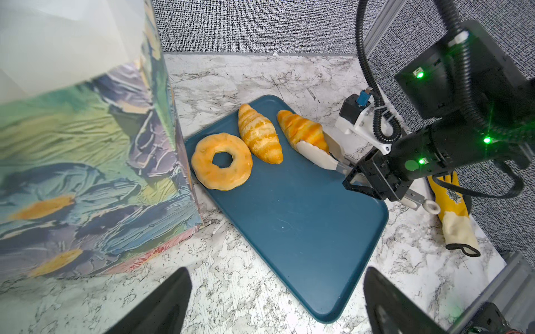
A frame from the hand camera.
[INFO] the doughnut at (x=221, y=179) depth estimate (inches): 12.2
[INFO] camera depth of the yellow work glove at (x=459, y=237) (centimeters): 38.7
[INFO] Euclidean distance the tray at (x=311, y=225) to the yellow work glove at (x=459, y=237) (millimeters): 322
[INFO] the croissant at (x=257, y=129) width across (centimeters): 6.2
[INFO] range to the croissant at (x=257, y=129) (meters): 0.352
